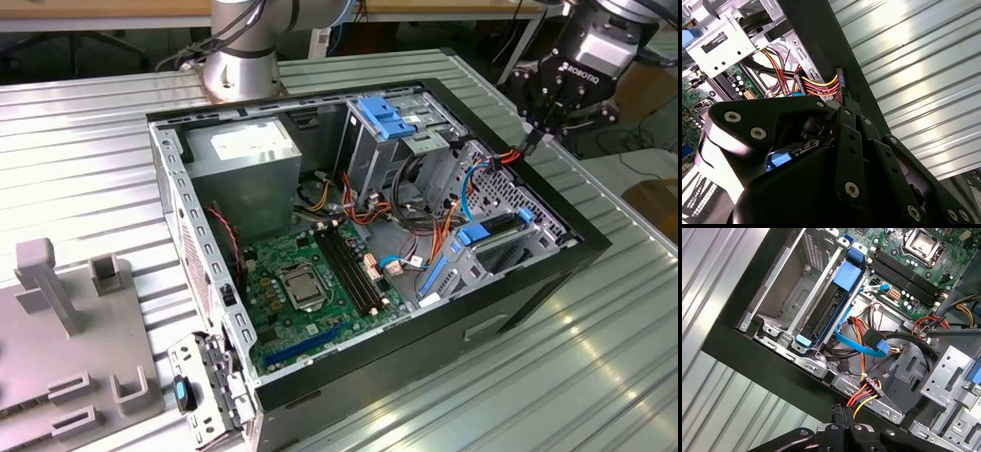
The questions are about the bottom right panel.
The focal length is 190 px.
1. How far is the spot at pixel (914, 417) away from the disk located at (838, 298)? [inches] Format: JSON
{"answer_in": 6.0}
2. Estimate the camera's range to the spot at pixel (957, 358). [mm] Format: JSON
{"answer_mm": 197}
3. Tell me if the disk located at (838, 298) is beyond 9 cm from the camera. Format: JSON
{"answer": true}
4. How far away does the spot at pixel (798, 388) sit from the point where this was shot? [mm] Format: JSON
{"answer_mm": 186}
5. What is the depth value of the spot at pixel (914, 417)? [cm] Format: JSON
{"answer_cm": 19.4}
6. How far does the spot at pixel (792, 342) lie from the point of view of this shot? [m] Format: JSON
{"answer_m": 0.199}
